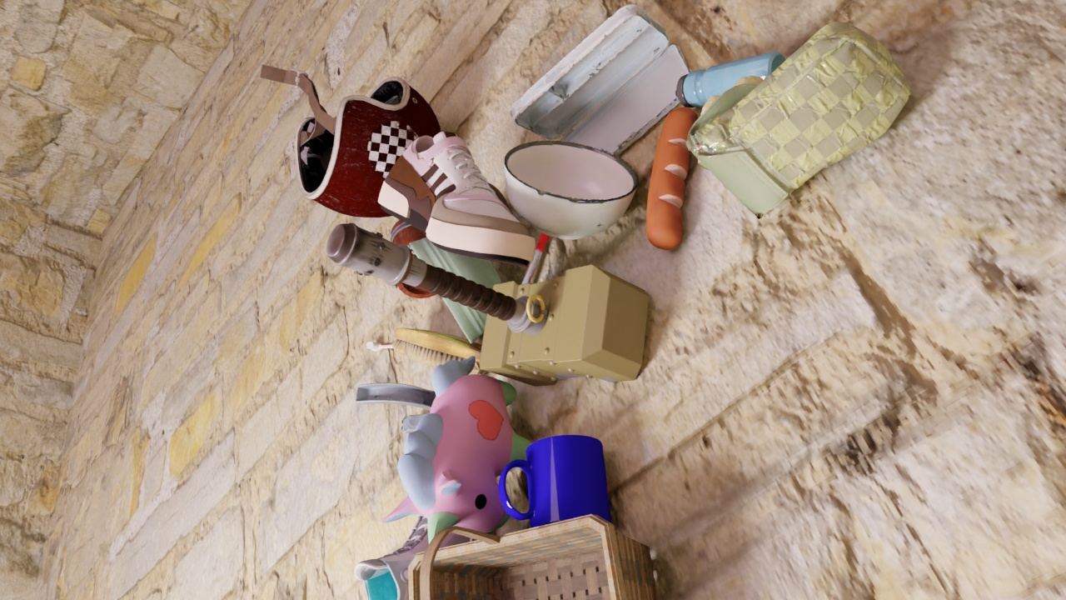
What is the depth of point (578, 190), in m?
0.84
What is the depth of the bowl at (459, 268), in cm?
97.4
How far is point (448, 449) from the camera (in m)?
0.78
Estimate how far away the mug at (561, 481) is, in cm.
75.8
